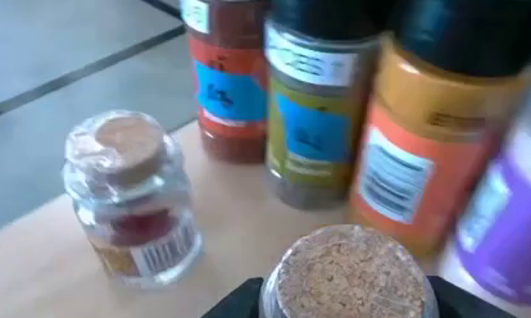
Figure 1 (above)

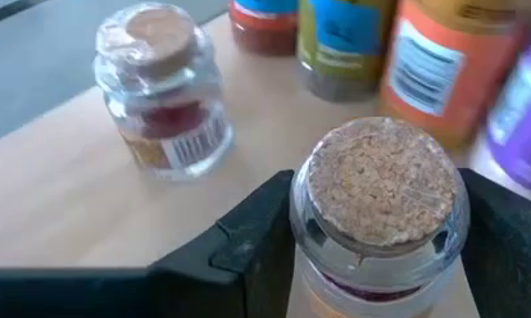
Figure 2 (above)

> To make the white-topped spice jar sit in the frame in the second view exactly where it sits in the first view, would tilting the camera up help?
yes
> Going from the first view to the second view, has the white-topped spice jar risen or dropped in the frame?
risen
